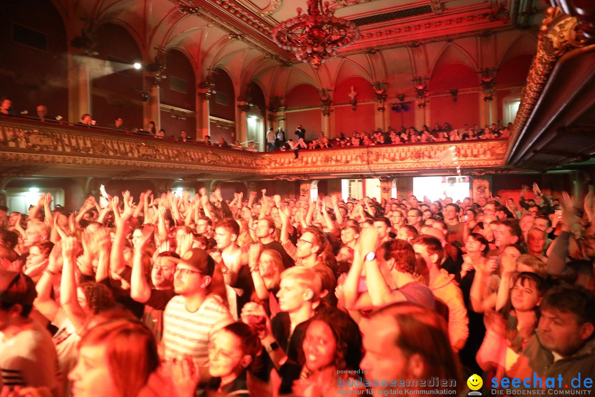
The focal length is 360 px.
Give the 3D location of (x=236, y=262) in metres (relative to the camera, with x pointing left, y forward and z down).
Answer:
(0.61, 3.64, 0.64)

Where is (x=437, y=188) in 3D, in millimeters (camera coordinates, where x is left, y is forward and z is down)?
(-7537, 19516, -518)

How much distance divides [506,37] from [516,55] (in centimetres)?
115

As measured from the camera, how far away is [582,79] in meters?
2.44

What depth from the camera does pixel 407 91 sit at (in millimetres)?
19453

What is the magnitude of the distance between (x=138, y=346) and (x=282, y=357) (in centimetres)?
95

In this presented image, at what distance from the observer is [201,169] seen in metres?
13.8

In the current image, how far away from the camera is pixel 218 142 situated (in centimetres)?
1812

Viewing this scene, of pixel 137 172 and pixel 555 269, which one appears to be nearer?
pixel 555 269

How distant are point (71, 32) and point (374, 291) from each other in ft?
48.1

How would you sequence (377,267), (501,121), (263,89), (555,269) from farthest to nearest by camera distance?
(263,89), (501,121), (555,269), (377,267)

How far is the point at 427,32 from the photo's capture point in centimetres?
1664

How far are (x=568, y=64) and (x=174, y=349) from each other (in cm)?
322

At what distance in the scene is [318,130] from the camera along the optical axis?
21.5m

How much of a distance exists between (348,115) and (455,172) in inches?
299

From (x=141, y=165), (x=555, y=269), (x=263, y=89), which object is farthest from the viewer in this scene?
(x=263, y=89)

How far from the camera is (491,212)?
17.7 feet

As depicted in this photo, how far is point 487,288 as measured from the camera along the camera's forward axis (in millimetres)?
2895

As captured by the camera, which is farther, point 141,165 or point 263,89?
point 263,89

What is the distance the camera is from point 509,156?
8.87 meters

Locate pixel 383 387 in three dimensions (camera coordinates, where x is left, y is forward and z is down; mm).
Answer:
(-331, 1403, 729)

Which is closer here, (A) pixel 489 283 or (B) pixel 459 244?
(A) pixel 489 283

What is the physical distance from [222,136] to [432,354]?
18.6 meters
